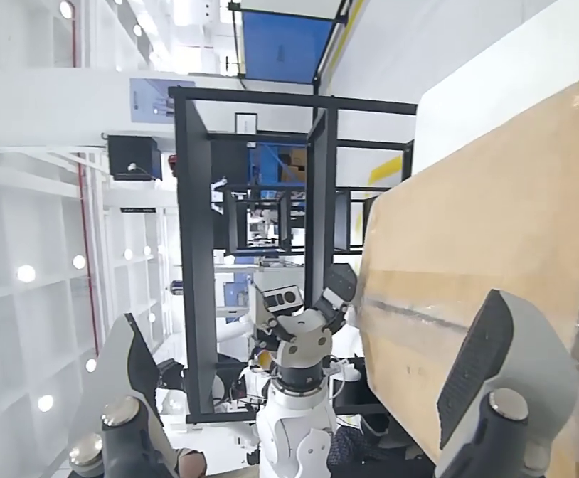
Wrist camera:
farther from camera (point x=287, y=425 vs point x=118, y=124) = Point x=118, y=124.
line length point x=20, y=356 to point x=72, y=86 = 3.3m.
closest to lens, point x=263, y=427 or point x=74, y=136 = Point x=263, y=427.
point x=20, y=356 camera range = 4.4m.
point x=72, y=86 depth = 4.0m.
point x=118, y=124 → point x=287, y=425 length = 4.3m.
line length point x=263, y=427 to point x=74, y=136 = 4.5m.
